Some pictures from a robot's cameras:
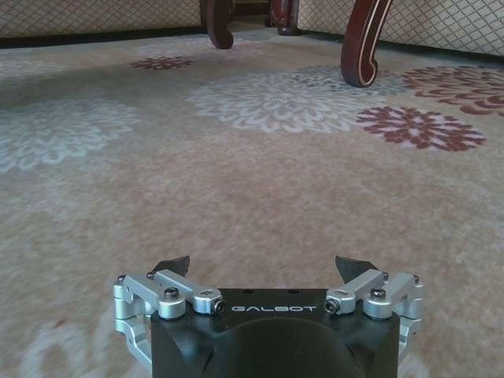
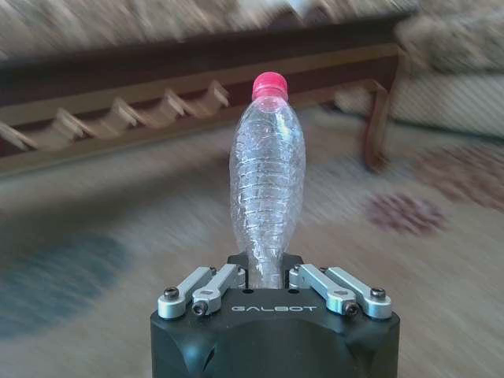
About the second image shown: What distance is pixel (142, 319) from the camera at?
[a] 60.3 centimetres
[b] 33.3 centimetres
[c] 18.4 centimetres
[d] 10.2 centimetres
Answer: [a]
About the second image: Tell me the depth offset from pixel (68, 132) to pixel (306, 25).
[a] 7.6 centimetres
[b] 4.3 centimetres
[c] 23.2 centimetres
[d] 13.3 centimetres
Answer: [d]
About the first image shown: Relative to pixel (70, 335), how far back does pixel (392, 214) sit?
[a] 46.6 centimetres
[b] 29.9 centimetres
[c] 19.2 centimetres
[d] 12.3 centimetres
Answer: [d]
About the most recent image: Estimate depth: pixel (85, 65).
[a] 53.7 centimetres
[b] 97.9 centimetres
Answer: [a]
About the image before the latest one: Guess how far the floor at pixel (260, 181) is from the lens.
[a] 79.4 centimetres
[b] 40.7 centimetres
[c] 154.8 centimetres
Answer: [b]
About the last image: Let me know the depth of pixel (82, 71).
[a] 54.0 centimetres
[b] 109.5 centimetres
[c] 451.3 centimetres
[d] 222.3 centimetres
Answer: [a]
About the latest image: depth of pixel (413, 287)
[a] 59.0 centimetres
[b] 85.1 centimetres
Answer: [a]
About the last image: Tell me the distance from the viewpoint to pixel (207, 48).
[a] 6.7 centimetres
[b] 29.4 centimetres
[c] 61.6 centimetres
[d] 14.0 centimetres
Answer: [c]
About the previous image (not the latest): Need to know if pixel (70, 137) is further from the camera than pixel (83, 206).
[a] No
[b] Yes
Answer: [b]
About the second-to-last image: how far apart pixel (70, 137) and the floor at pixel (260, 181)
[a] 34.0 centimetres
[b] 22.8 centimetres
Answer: [a]
